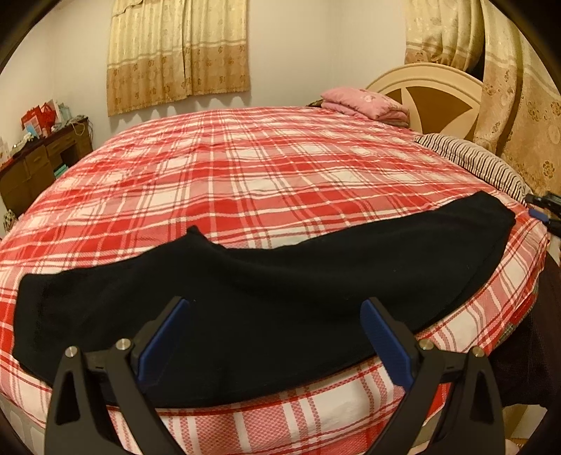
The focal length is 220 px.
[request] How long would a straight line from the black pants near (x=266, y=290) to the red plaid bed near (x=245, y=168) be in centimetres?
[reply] 29.2
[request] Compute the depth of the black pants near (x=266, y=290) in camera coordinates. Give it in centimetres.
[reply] 18.5
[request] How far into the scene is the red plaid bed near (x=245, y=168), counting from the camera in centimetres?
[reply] 40.6
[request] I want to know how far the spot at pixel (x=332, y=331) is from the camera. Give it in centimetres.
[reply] 16.4
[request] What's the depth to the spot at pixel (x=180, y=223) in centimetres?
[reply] 26.4
